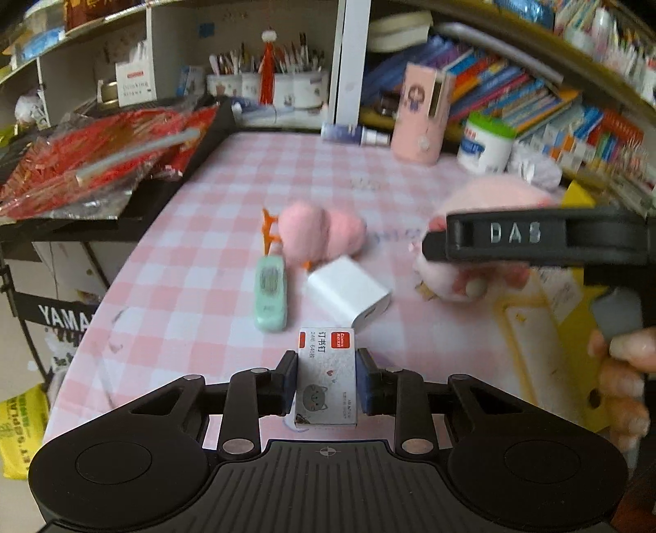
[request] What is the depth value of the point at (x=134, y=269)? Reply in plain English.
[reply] Looks like 0.260 meters.
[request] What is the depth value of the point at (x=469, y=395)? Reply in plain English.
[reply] Looks like 0.080 meters.
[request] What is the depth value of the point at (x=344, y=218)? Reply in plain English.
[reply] Looks like 0.257 meters.
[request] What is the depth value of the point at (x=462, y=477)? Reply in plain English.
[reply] Looks like 0.047 meters.
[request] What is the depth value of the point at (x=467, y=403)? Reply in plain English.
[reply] Looks like 0.075 meters.
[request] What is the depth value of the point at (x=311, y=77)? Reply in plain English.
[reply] Looks like 0.581 meters.
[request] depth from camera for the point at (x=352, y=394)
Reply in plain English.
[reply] That's 0.131 meters.
